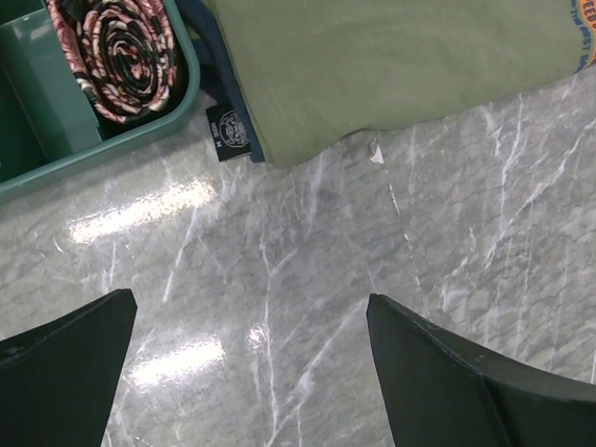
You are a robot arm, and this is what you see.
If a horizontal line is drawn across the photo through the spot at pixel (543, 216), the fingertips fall below it.
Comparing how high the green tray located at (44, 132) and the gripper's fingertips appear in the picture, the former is higher.
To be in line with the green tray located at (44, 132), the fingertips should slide 15.4 cm to the left.
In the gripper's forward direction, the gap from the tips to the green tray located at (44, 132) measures 16.4 cm.
